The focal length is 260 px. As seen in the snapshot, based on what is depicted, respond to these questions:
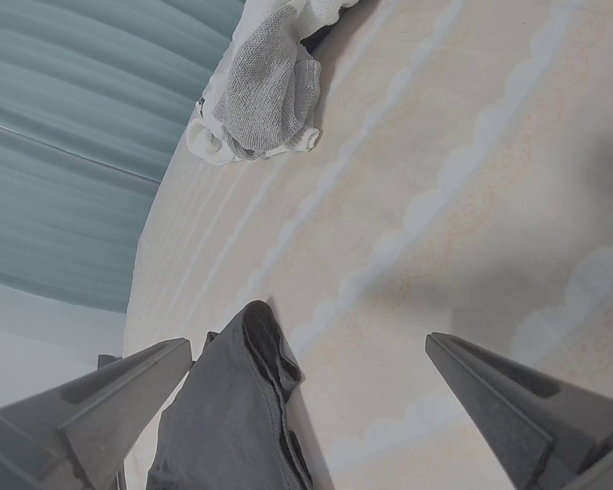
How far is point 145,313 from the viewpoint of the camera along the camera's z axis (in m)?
0.678

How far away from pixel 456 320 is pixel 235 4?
157.3 cm

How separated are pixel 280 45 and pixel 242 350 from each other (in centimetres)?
23.7

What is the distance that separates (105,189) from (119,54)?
86.3cm

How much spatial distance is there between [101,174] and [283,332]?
1778mm

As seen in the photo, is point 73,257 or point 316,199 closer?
point 316,199

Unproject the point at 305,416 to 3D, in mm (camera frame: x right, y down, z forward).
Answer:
(-1, 112, 153)

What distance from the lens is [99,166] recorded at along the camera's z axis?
1.275 meters

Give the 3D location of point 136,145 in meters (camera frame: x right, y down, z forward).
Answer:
(-1.024, -0.572, 1.294)

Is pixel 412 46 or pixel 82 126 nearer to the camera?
pixel 412 46

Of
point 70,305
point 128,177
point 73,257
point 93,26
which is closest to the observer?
point 93,26

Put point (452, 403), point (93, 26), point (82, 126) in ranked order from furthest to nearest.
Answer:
1. point (82, 126)
2. point (93, 26)
3. point (452, 403)

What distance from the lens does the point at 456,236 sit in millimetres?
107

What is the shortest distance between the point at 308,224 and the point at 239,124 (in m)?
0.099

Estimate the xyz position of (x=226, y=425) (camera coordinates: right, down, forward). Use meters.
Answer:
(-0.066, 0.153, 0.190)

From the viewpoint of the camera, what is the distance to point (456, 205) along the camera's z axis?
10.9 cm

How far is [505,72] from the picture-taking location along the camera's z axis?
9.2 centimetres

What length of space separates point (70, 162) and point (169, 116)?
72.0 centimetres

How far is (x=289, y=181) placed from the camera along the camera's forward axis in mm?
226

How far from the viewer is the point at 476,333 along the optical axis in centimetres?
9.3

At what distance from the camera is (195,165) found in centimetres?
58.4

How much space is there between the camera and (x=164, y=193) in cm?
94.6
